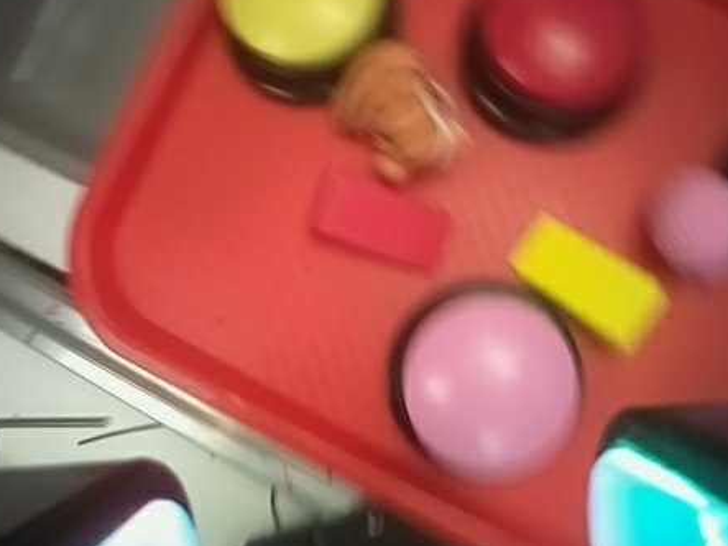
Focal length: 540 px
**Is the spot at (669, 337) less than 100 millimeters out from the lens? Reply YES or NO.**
NO

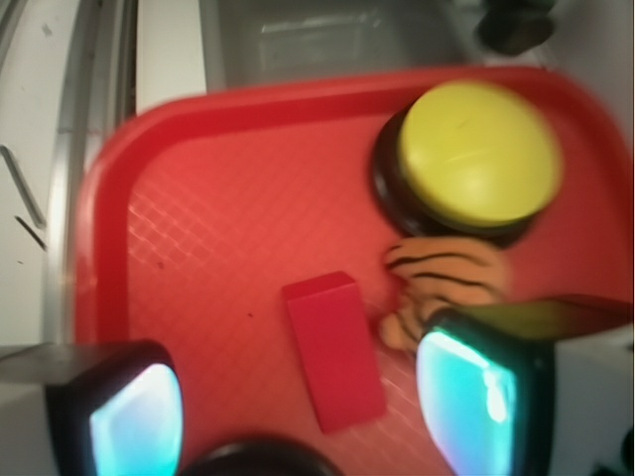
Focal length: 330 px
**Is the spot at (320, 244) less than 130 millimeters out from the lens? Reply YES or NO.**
NO

